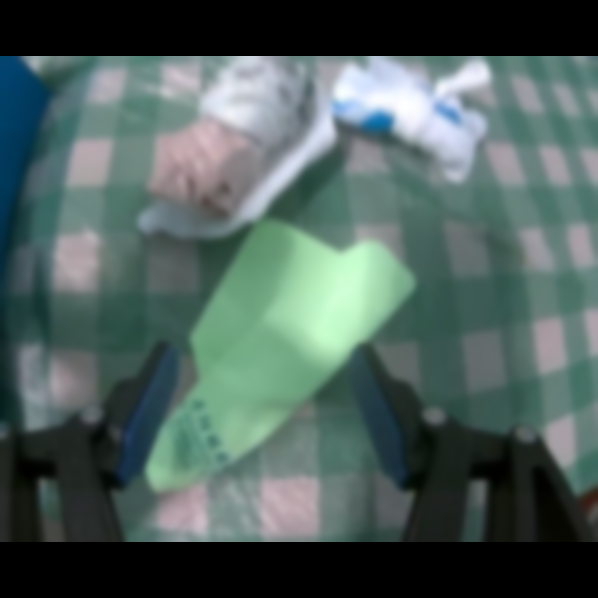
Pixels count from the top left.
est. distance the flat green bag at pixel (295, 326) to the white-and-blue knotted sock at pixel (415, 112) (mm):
138
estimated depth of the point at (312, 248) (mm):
188
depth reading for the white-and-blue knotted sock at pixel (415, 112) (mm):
160
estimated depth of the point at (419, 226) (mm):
194
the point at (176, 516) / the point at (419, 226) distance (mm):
223
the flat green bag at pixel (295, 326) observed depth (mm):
179
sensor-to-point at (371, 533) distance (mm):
147
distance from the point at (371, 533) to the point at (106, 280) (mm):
206
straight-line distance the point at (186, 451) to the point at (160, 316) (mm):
75
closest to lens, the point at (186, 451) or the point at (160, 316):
point at (186, 451)
